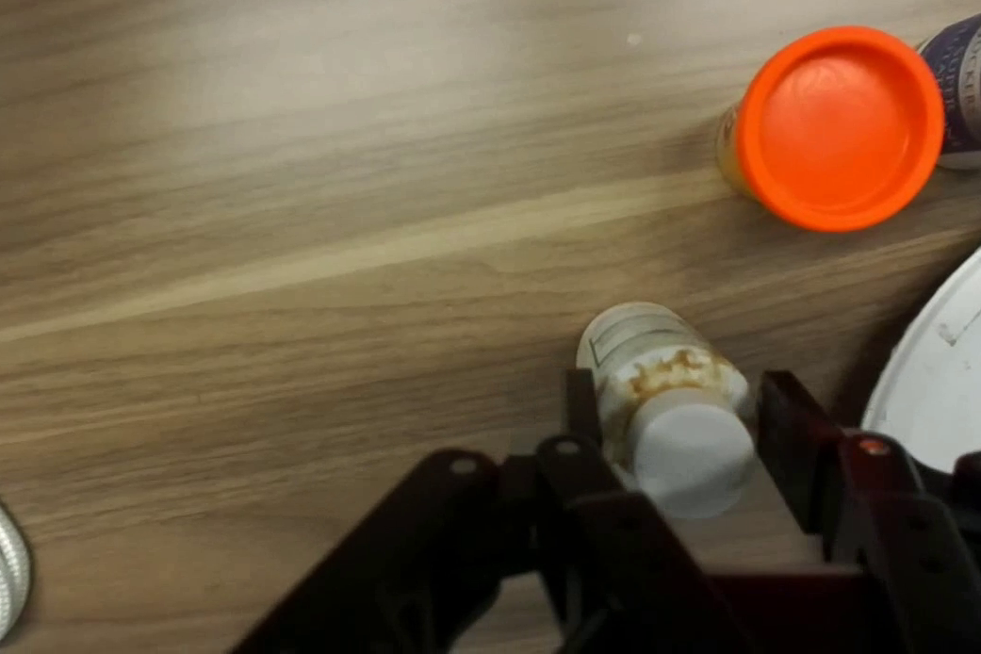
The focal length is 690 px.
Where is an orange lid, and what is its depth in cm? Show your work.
Location: (842, 110)
Endpoints: (793, 223), (887, 35)
Size in pixels = sqrt((887 - 793)^2 + (223 - 35)^2) = 210 px
True size: about 5.0 cm
Distance = focal length * true size / size in pixels = 690 * 5.0 / 210 = 16.4 cm
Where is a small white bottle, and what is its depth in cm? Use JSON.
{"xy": [675, 400], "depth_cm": 15.1}
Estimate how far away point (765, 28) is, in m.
0.221
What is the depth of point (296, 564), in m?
0.252
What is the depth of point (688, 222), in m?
0.232
